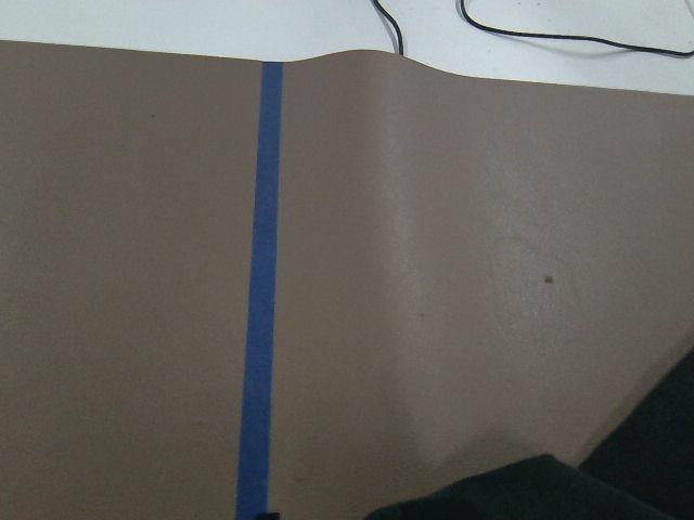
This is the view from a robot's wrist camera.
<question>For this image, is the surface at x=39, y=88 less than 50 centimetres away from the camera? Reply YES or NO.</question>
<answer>YES</answer>
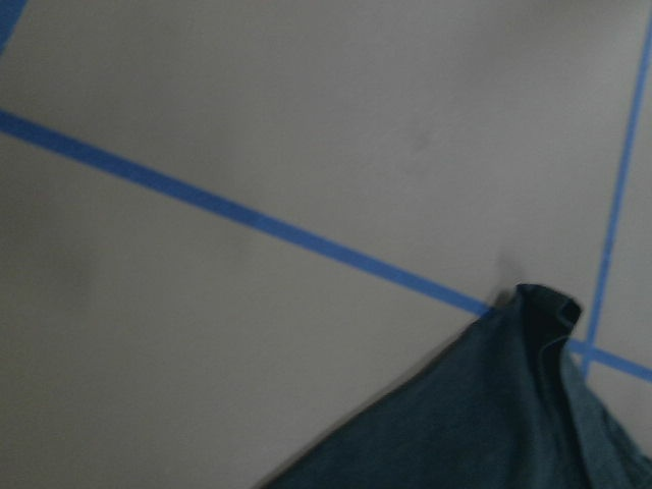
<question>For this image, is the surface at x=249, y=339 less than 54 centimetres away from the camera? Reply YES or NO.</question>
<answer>YES</answer>
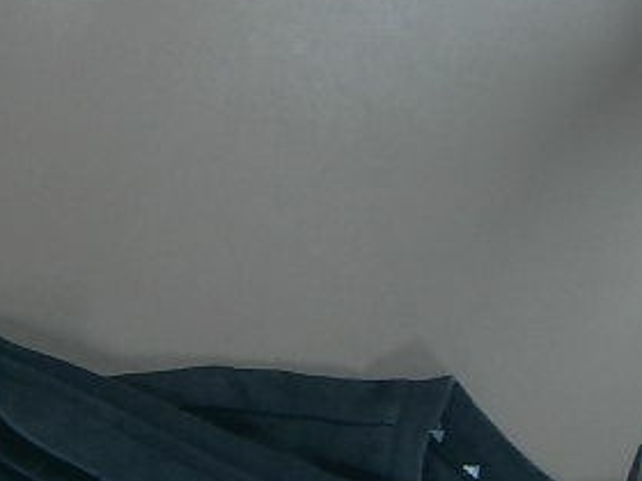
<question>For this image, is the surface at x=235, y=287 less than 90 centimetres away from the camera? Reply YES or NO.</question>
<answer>YES</answer>
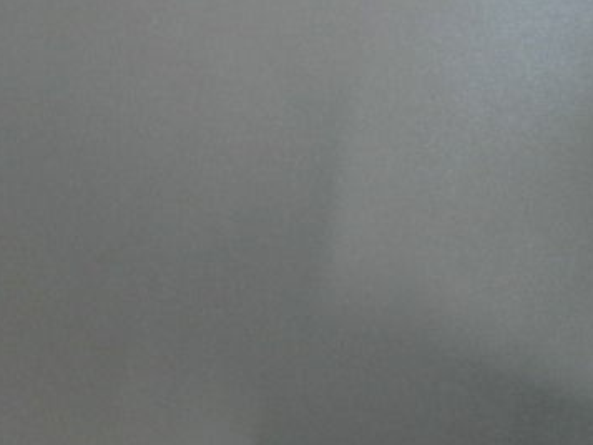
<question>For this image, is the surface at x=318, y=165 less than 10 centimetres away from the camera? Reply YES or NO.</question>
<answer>NO</answer>
